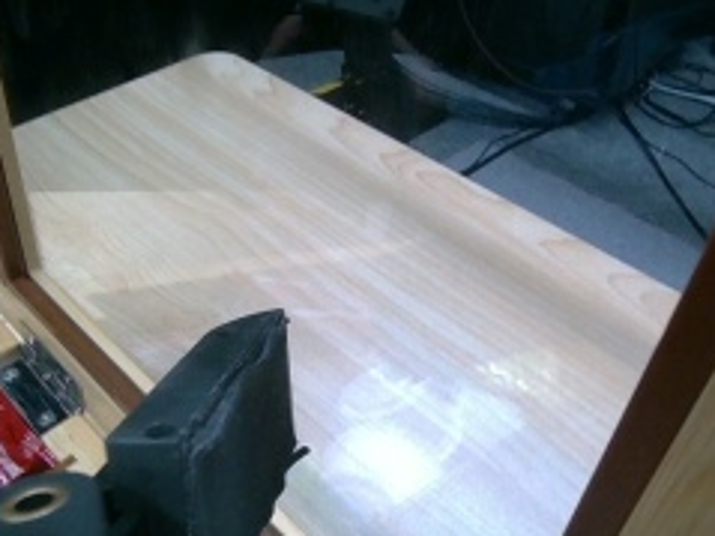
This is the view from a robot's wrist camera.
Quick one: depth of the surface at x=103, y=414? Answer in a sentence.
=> The depth of the surface at x=103, y=414 is 19.6 centimeters.
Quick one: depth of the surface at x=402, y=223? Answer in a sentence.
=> The depth of the surface at x=402, y=223 is 36.9 centimeters.
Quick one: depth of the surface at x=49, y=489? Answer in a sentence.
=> The depth of the surface at x=49, y=489 is 6.9 centimeters.
